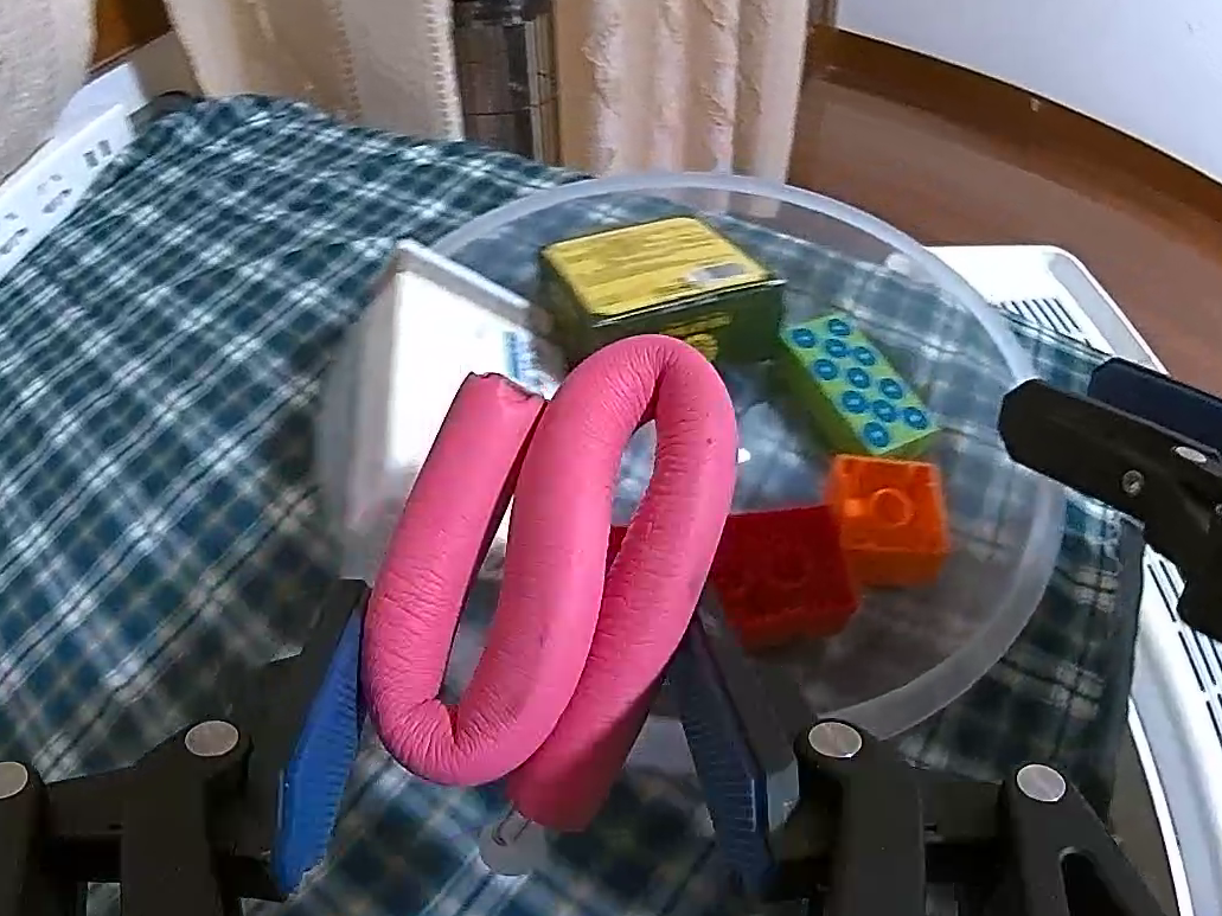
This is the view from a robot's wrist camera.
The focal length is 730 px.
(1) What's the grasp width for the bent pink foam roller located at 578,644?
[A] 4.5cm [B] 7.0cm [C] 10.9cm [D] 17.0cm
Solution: [A] 4.5cm
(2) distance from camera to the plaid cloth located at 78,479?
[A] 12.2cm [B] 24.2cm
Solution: [B] 24.2cm
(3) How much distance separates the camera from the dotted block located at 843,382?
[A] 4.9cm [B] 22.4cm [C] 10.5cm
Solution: [B] 22.4cm
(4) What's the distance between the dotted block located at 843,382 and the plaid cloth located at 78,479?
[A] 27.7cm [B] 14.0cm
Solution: [A] 27.7cm
